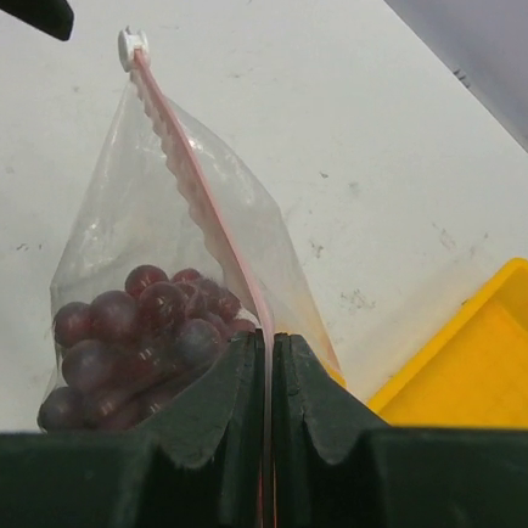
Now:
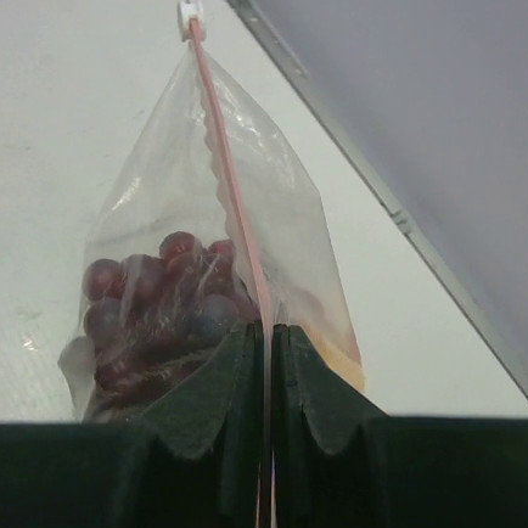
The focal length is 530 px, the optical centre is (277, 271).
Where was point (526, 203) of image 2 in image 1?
out of view
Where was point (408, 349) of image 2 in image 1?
[478, 168]
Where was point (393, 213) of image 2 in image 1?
[455, 71]
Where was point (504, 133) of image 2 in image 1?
out of view
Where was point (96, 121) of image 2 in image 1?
[221, 9]
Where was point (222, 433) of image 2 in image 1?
on the gripper
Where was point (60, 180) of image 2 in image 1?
[204, 51]
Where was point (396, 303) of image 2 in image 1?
[465, 136]
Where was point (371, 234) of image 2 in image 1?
[440, 87]
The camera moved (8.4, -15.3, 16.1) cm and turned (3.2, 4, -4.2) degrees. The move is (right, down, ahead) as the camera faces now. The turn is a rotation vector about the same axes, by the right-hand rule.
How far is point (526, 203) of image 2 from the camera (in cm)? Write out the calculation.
In image 1: out of view, so can't triangulate
Estimated depth: about 51.0 cm
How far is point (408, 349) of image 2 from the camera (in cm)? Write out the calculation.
In image 1: (478, 168)
Lens distortion: small
With the camera's turn undone = (478, 168) rotated by (-3.2, -4, 4.2) degrees = (441, 214)
Shift in y = 214 - 349 = -135 px
Pixels from centre = 214 - 271 = -57 px
Depth = (focal length * move down - pixels from centre * move ahead) / shift = (530 * (-15.3) - (-57) * 16.1) / (-135) = (-8109 - (-917.7)) / (-135) = -7191.3 / (-135) = 53.3 cm
